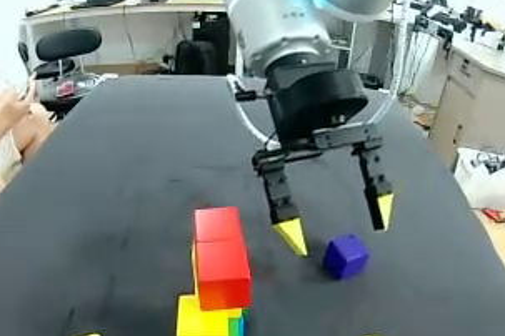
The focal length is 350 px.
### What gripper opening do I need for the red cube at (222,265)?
1.1 inches

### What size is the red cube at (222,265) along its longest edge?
1.6 inches

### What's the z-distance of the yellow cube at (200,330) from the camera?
7.9 inches

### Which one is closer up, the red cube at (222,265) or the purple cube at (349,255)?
the red cube

